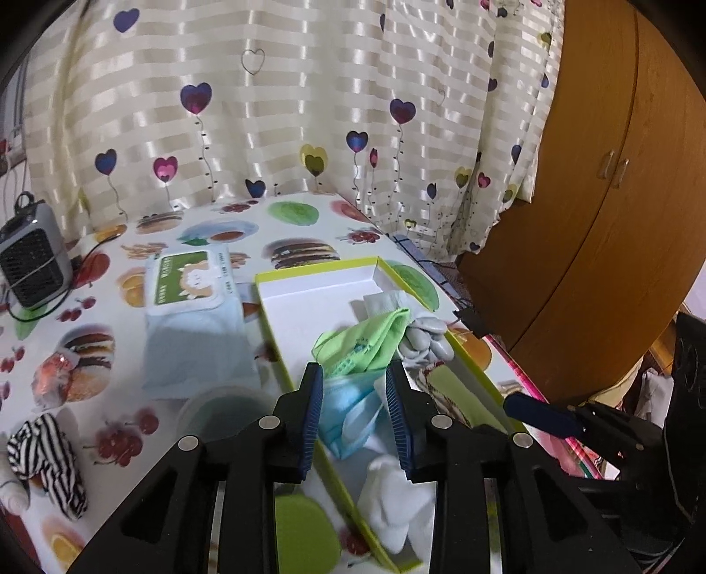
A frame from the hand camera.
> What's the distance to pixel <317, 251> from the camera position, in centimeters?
I'd say 37.5 cm.
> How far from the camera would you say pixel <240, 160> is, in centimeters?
Maybe 45.0 cm.
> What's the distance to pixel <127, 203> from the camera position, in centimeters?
Maybe 34.8 cm.
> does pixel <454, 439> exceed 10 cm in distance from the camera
Nope
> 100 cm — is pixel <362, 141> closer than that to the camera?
Yep
